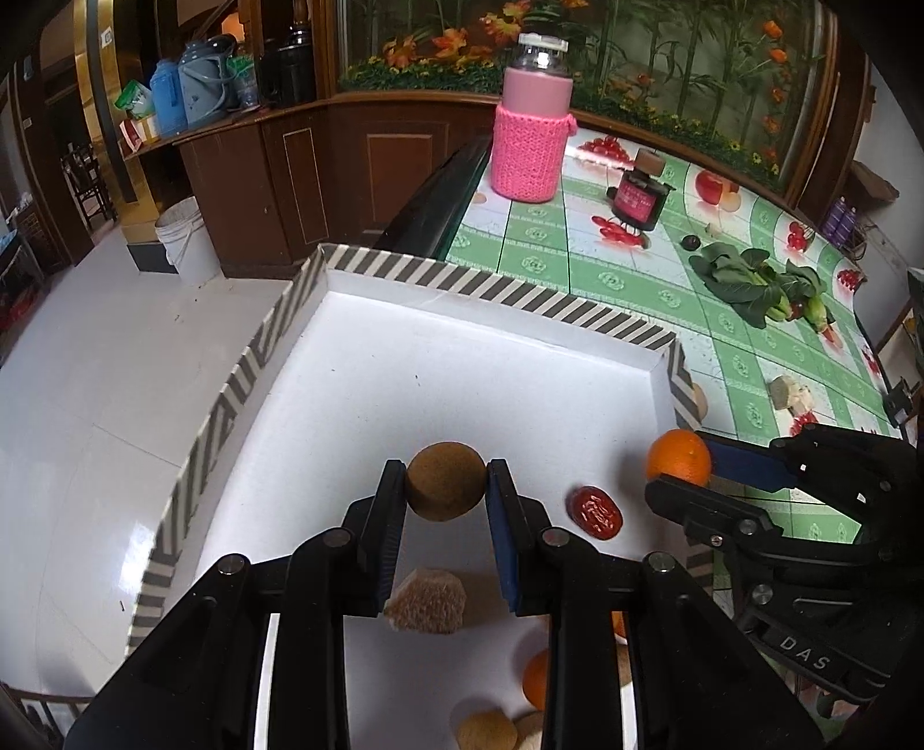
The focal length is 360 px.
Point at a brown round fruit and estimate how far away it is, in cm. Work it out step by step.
Location: (445, 482)
Edges: (405, 481), (486, 481)
Size in the image = 486 - 405 = 81 px
Actual size ≈ 2.6 cm
Distance = focal length × actual size / size in the image = 360 × 2.6 / 81 = 11.6 cm
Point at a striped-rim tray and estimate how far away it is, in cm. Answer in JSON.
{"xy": [497, 293], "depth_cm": 19.5}
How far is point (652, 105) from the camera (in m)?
0.772
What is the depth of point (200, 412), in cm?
100.1
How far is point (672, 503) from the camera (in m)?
0.110
